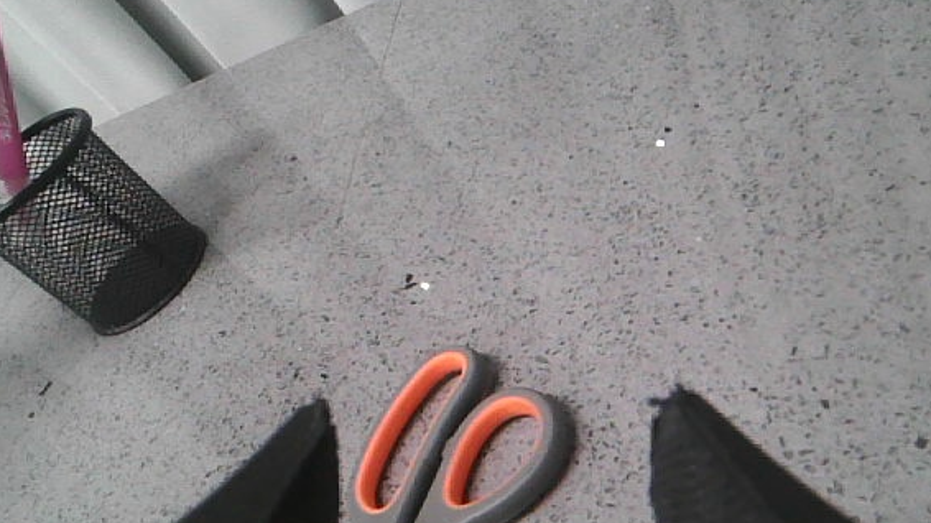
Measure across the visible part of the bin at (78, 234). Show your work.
Actual size: about 9.8 cm
Opposite edges: (30, 176), (160, 308)
Size in pixels = sqrt((160 - 30)^2 + (308 - 176)^2) = 185 px
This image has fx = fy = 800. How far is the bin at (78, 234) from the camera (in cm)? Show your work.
Distance from the camera = focal length * actual size / size in pixels = 800 * 9.8 / 185 = 42.4 cm
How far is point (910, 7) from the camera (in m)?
0.330
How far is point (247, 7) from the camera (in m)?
0.620
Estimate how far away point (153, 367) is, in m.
0.419
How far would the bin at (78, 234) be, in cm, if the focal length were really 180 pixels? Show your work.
Distance from the camera = focal length * actual size / size in pixels = 180 * 9.8 / 185 = 9.5 cm
